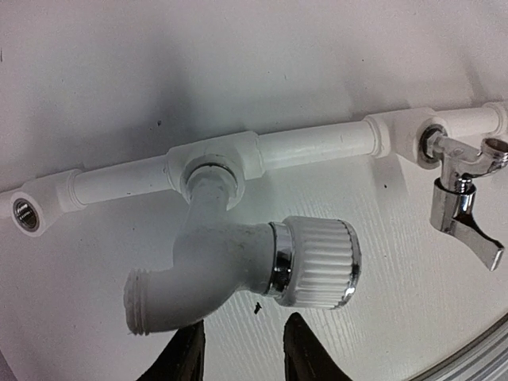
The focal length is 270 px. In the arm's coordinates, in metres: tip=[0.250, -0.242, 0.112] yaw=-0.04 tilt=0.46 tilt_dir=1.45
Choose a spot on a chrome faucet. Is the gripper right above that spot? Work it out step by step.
Chrome faucet: pixel (464, 163)
Going straight down, the gripper lands at: (243, 254)
Offset right in the image ≈ 0.122 m
Offset up in the image ≈ 0.064 m
Image right, in the arm's axes = (cos(yaw), sin(yaw)) = (cos(-0.04), sin(-0.04)) = (0.999, -0.040)
Image up, in the arm's axes = (-sin(yaw), cos(yaw)) = (0.040, 0.999)
Move = offset right × image right + offset up × image up = 0.122 × (0.999, -0.040) + 0.064 × (0.040, 0.999) = (0.124, 0.059) m
Goal = tip + move = (0.250, -0.242) + (0.124, 0.059) = (0.374, -0.183) m
Length of the move = √(0.124² + 0.059²) = 0.137 m
Lined up (within 0.02 m)? 0.137 ≥ 0.02, so no
